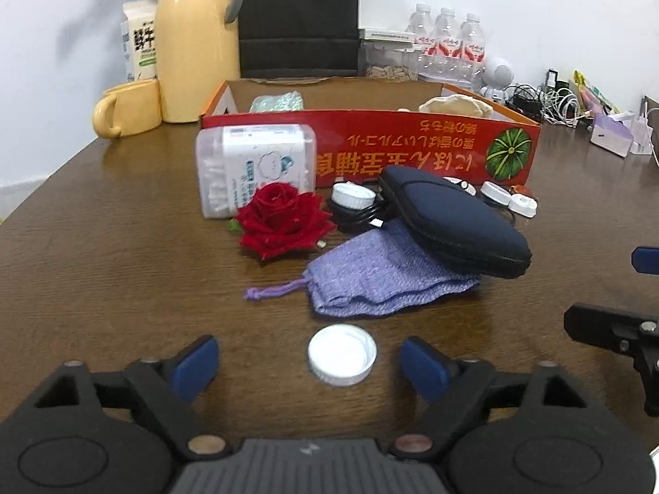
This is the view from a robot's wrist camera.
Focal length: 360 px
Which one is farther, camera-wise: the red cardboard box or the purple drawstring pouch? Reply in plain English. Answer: It would be the red cardboard box.
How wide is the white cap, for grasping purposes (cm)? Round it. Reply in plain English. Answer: Around 3 cm, I'd say.
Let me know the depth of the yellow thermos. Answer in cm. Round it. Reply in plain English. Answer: Close to 43 cm.
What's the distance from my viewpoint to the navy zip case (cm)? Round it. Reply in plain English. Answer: The camera is 17 cm from the navy zip case.
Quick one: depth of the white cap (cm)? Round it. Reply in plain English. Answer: It's roughly 15 cm from the lens.
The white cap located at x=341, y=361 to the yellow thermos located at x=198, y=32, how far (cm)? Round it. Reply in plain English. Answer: Around 51 cm, point to point.
